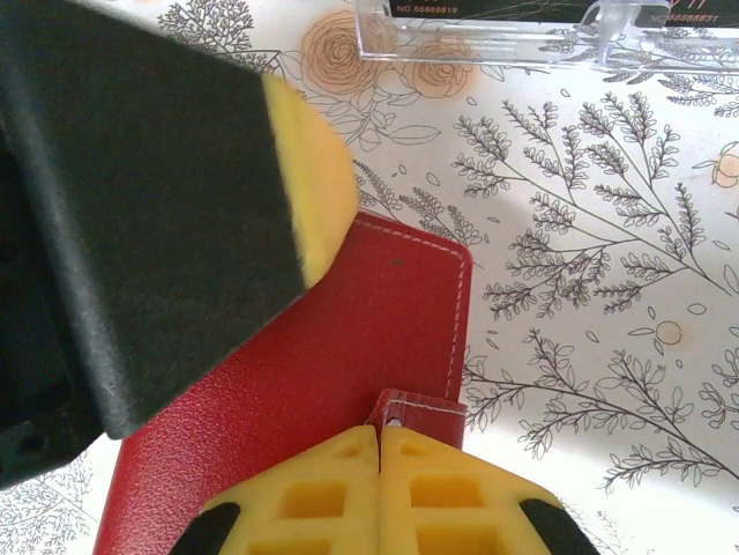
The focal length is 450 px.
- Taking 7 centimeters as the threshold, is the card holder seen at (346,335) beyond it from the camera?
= Yes
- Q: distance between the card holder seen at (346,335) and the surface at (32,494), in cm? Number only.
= 17.8
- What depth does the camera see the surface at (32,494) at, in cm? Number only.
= 18.6
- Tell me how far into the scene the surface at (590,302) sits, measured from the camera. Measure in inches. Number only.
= 6.8
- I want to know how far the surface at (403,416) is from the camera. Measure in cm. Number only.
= 9.7
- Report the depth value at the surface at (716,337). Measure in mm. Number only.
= 166
